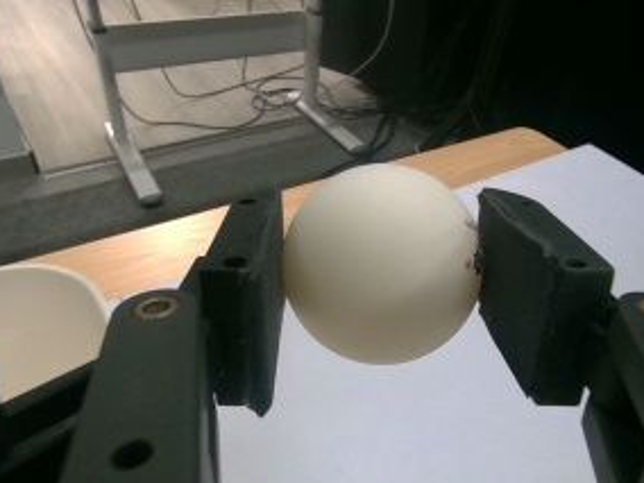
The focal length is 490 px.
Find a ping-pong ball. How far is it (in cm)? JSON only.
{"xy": [379, 277], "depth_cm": 10.3}
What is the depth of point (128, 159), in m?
1.61
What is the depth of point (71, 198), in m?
1.50
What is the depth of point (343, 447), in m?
0.30
